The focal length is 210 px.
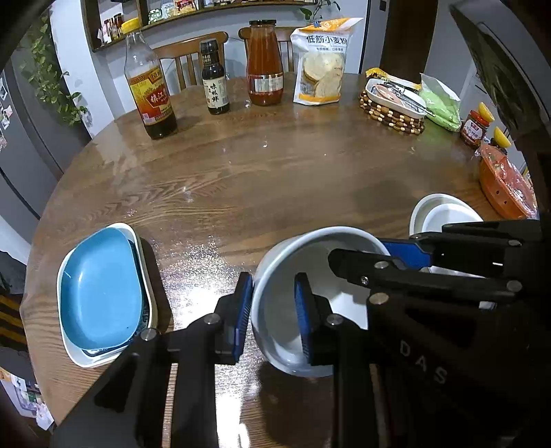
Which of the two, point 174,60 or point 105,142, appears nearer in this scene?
point 105,142

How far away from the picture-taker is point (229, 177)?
0.871ft

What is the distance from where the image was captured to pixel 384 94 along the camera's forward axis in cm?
33.5

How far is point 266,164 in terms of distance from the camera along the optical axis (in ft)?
0.913

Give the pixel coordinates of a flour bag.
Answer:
(322,65)

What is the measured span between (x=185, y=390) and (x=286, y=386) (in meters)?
0.134

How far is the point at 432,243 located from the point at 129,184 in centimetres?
37.3

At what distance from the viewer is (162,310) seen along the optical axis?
173mm

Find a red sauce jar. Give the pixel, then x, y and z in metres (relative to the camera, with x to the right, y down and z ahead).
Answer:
(264, 65), at (-0.022, -0.291, 0.305)

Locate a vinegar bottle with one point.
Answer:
(150, 86)

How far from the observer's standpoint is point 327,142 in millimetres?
308

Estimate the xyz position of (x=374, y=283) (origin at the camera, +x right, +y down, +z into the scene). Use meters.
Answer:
(0.040, 0.024, 0.078)

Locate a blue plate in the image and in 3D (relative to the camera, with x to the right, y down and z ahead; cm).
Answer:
(100,293), at (-19.5, 7.5, 16.4)

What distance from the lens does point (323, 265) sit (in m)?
0.135

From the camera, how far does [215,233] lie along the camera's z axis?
0.220 meters

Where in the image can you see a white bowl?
[286, 310]

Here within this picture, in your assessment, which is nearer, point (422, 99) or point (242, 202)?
point (242, 202)

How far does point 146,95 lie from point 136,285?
297 millimetres

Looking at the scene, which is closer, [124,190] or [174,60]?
[124,190]

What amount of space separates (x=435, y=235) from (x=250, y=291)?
0.113 metres

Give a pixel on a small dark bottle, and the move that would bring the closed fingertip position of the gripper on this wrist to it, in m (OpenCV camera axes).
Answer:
[215, 83], offset (-0.111, -0.294, 0.180)

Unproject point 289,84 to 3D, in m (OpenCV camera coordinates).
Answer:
(0.032, -0.359, 0.454)

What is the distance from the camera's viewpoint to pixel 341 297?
13.7cm
